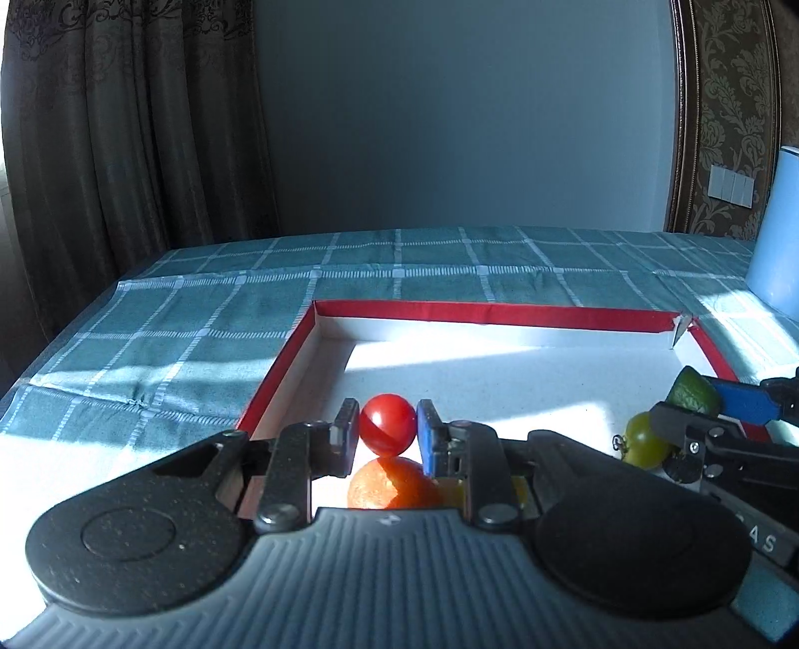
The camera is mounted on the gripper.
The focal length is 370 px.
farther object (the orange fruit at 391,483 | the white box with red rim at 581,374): the white box with red rim
